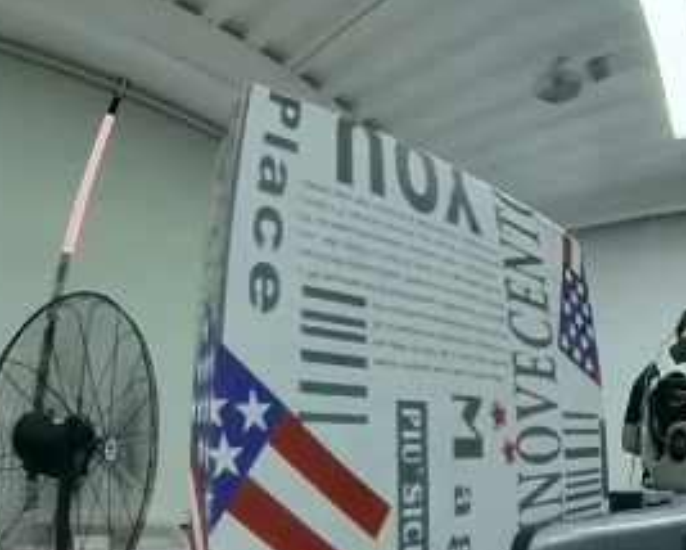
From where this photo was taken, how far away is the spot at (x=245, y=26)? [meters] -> 1.70 m from the camera.
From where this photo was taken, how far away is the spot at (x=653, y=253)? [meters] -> 2.14 m from the camera.
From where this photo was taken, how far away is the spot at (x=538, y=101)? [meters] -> 1.89 m from the camera.
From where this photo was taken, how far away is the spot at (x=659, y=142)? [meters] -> 1.87 m from the camera.
